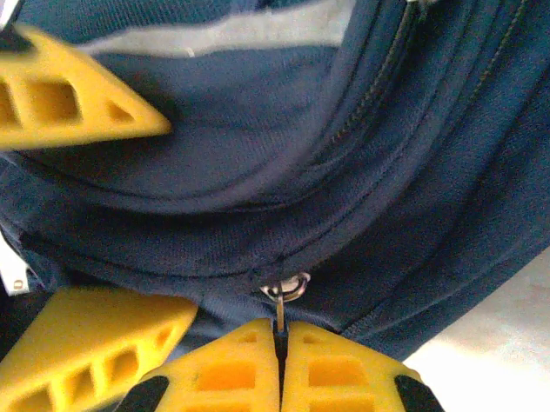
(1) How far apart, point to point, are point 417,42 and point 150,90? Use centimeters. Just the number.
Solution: 7.3
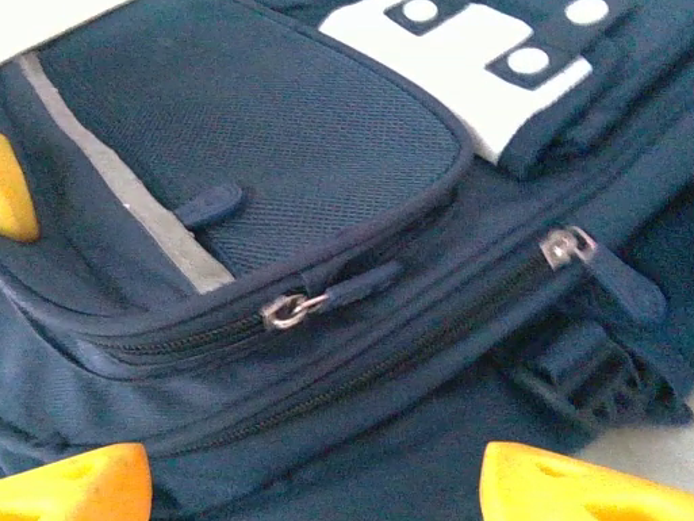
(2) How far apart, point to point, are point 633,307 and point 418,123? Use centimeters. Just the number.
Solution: 8.7
